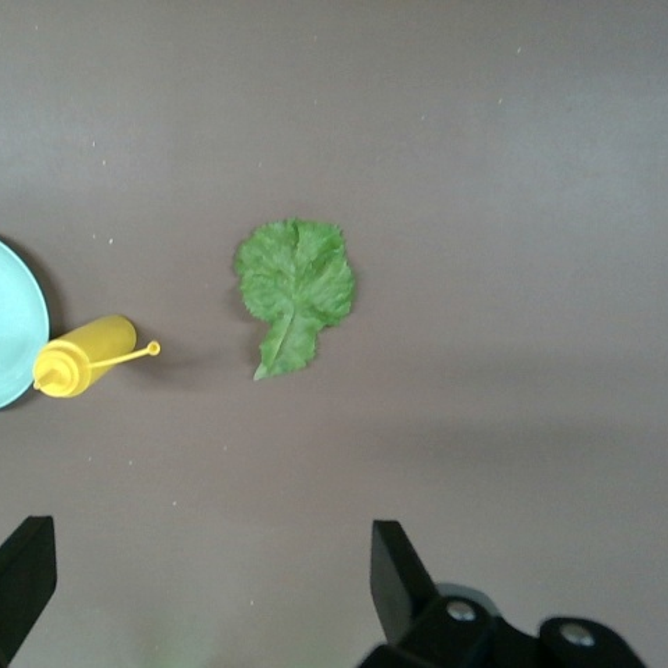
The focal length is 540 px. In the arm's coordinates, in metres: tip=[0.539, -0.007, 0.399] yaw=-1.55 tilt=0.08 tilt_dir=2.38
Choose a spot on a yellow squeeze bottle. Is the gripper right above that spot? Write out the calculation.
Yellow squeeze bottle: at (81, 355)
Where the gripper would land: (262, 326)
Gap right in the picture ≈ -0.142 m
Gap up in the picture ≈ -0.002 m
Picture right, in the arm's axes = (cos(yaw), sin(yaw)) = (cos(-1.55), sin(-1.55)) = (0.021, -1.000)
Picture up, in the arm's axes = (-sin(yaw), cos(yaw)) = (1.000, 0.021)
Move = gap right × picture right + gap up × picture up = -0.142 × (0.021, -1.000) + (-0.002) × (1.000, 0.021) = (-0.005, 0.142) m
Goal = tip + move = (0.539, -0.007) + (-0.005, 0.142) = (0.534, 0.135) m
Distance to move = √((-0.005)² + 0.142²) = 0.142 m
Lined up (within 0.02 m)? 0.142 ≥ 0.02, so no
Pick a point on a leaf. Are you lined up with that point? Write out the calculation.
Leaf: at (292, 267)
Where the gripper would land: (262, 326)
Gap right in the picture ≈ 0.030 m
Gap up in the picture ≈ 0.061 m
Picture right, in the arm's axes = (cos(yaw), sin(yaw)) = (cos(-1.55), sin(-1.55)) = (0.021, -1.000)
Picture up, in the arm's axes = (-sin(yaw), cos(yaw)) = (1.000, 0.021)
Move = gap right × picture right + gap up × picture up = 0.030 × (0.021, -1.000) + 0.061 × (1.000, 0.021) = (0.062, -0.029) m
Goal = tip + move = (0.539, -0.007) + (0.062, -0.029) = (0.601, -0.036) m
Distance to move = √(0.062² + (-0.029)²) = 0.068 m
Lined up (within 0.02 m)? 0.068 ≥ 0.02, so no
